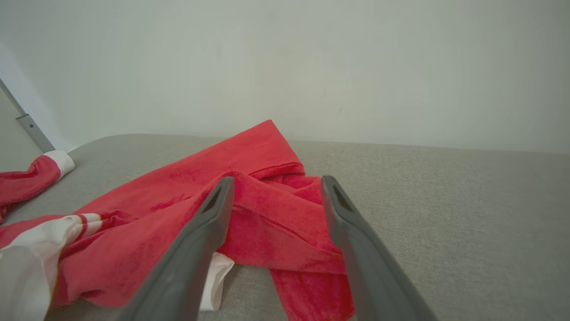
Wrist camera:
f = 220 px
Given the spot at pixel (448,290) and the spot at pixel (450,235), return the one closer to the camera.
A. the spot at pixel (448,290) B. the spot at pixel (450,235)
A
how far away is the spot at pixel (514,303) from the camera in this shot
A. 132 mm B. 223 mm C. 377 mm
A
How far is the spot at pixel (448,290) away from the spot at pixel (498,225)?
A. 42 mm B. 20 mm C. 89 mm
C
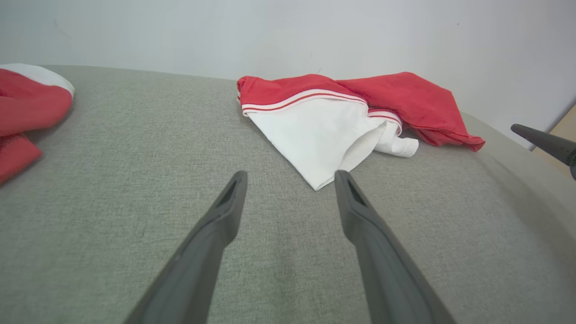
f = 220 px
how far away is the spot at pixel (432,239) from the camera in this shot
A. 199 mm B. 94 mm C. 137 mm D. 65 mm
A
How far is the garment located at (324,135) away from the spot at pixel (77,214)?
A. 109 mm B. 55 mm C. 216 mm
C
